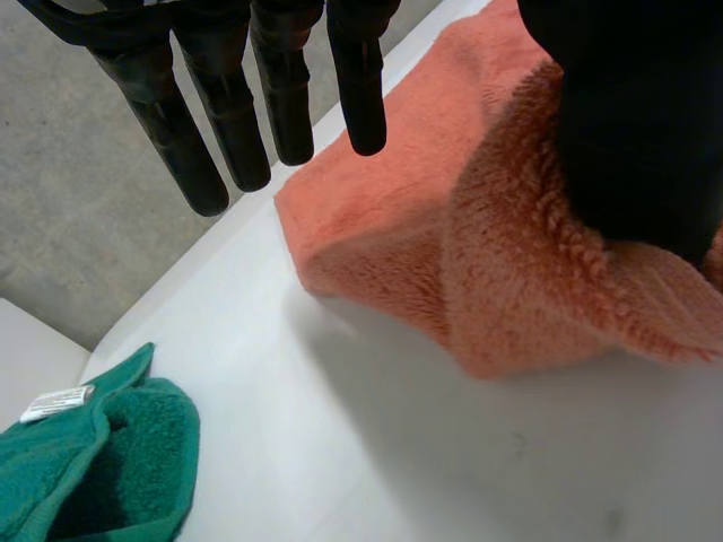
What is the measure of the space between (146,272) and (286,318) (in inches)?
17.68

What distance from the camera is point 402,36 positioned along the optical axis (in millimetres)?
624

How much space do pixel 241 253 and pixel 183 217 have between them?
0.847 ft

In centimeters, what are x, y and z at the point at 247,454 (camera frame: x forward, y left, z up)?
(17.6, 4.6, -7.2)

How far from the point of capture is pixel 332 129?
0.50 metres

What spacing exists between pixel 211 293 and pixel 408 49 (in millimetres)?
378

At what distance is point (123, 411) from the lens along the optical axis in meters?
0.22

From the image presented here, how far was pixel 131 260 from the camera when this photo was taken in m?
0.59

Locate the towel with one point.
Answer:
(452, 202)

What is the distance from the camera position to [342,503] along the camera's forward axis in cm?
12.6

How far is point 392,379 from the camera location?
148mm

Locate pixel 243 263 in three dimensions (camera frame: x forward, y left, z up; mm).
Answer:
(363, 97, 9)

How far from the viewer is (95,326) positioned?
23.73 inches

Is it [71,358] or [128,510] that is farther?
[71,358]

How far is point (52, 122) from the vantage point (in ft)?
1.70

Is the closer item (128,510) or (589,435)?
(589,435)

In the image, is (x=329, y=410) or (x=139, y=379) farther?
(x=139, y=379)

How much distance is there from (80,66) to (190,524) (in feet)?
1.79
